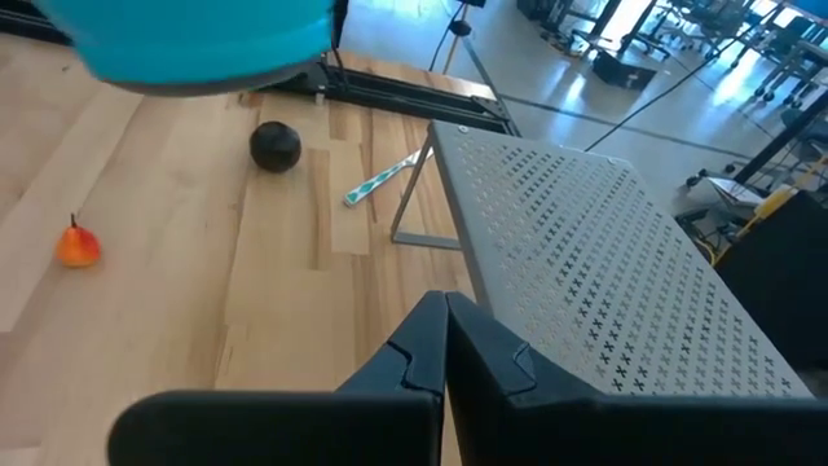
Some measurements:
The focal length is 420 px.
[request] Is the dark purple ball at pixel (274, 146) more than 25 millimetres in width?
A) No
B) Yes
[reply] B
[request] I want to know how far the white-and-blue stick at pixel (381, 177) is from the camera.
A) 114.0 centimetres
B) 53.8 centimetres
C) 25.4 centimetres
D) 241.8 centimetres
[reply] B
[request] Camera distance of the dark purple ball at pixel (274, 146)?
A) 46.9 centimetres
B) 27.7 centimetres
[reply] A
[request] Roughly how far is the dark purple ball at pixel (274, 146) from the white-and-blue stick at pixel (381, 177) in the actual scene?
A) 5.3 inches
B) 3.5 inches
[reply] A
